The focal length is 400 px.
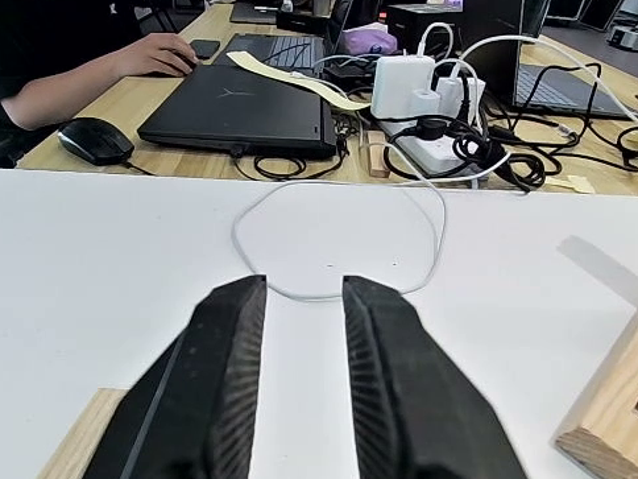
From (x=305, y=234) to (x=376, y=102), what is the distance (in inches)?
11.57

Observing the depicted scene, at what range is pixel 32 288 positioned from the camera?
298 mm

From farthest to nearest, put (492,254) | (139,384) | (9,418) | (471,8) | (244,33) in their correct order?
(244,33) > (471,8) > (492,254) > (9,418) > (139,384)

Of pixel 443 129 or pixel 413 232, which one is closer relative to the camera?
pixel 413 232

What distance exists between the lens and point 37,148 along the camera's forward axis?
0.491 meters

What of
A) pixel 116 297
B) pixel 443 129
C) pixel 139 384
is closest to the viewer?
pixel 139 384

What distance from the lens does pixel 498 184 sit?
19.94 inches

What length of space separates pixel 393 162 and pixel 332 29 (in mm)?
594

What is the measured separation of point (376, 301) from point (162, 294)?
26.3 cm

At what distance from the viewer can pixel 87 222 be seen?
14.57 inches

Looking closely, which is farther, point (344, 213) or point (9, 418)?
point (344, 213)

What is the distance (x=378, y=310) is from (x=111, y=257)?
0.318 metres

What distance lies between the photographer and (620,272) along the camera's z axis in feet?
1.213

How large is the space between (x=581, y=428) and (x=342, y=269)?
0.194 meters

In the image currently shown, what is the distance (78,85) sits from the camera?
0.741m

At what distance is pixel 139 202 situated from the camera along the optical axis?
0.404m

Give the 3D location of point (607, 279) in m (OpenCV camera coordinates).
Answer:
(0.254, 0.036, 0.361)

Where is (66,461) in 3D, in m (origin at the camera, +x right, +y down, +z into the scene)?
(-0.120, 0.105, 0.178)

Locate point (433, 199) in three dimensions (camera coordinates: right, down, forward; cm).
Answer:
(12.6, -4.3, 45.2)

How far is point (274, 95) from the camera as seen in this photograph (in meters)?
0.648

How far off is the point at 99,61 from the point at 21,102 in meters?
0.165

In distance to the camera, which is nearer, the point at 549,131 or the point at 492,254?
the point at 492,254

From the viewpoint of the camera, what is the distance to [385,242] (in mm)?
382
